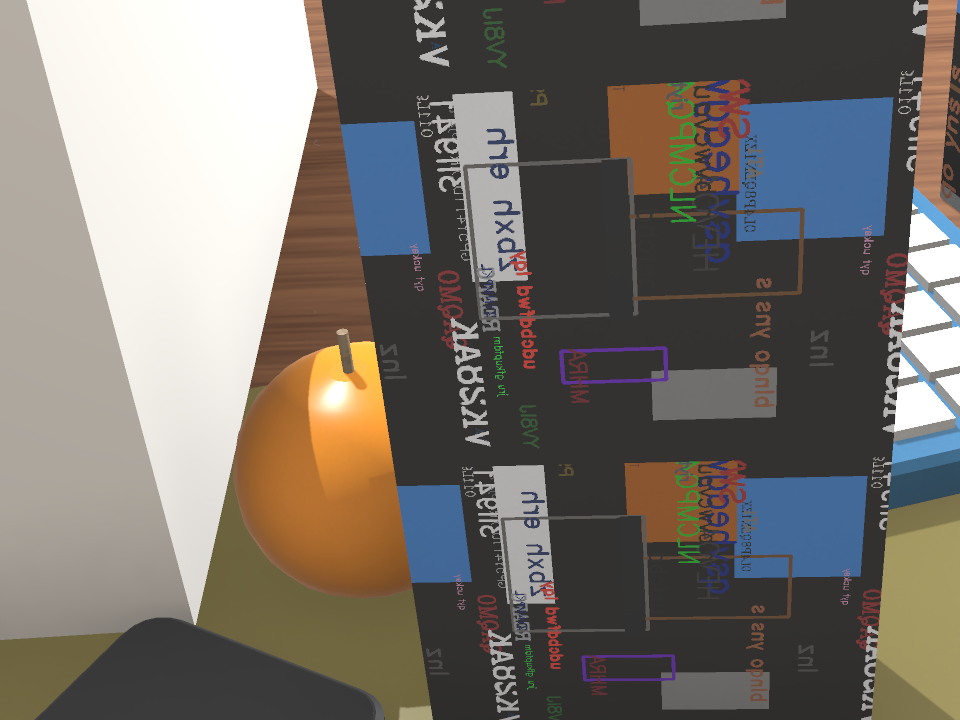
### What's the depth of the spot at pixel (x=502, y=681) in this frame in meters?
0.292 m or so.

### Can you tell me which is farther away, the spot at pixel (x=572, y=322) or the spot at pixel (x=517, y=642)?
The spot at pixel (x=517, y=642) sits farther back.

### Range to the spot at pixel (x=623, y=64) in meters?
0.218 m.

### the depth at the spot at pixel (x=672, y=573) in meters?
About 0.273 m from the camera.

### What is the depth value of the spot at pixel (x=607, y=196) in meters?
I'd say 0.230 m.

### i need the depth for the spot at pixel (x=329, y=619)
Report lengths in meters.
0.347 m or so.

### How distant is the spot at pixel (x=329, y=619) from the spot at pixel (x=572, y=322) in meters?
Estimated: 0.132 m.

